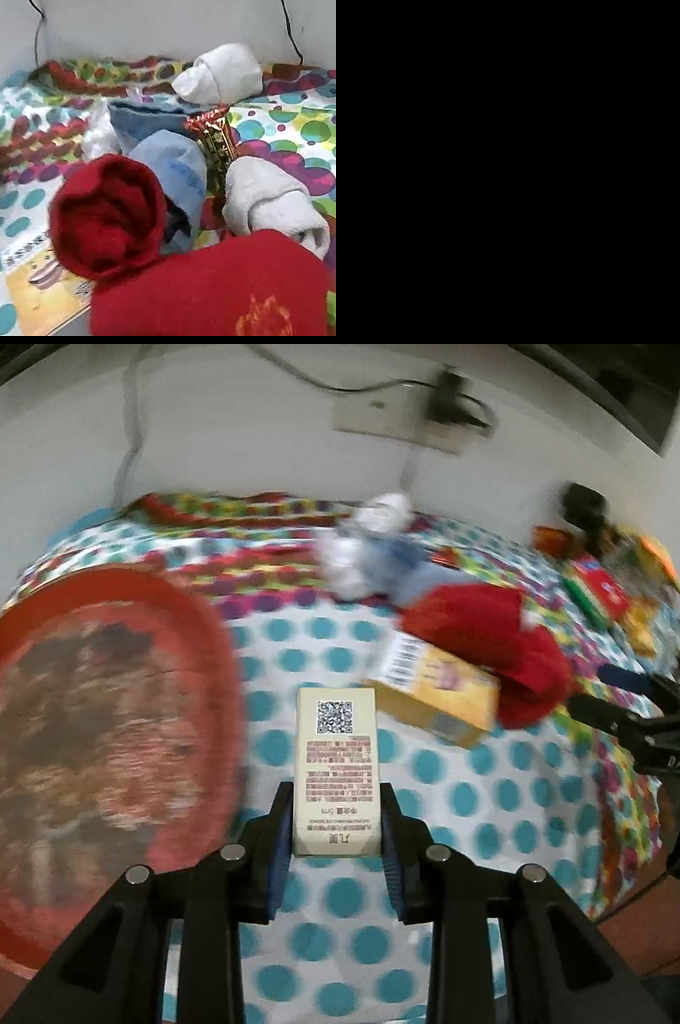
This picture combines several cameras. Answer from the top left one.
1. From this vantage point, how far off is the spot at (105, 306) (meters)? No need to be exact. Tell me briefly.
The spot at (105, 306) lies at roughly 0.14 m from the camera.
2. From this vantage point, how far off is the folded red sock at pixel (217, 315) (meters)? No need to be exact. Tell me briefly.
The folded red sock at pixel (217, 315) lies at roughly 0.12 m from the camera.
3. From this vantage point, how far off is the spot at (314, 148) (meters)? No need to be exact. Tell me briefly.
The spot at (314, 148) lies at roughly 0.25 m from the camera.
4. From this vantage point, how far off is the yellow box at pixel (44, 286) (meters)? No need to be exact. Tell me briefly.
The yellow box at pixel (44, 286) lies at roughly 0.18 m from the camera.
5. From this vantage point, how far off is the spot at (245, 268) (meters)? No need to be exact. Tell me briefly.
The spot at (245, 268) lies at roughly 0.13 m from the camera.
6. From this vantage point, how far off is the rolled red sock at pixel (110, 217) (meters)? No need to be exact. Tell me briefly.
The rolled red sock at pixel (110, 217) lies at roughly 0.15 m from the camera.
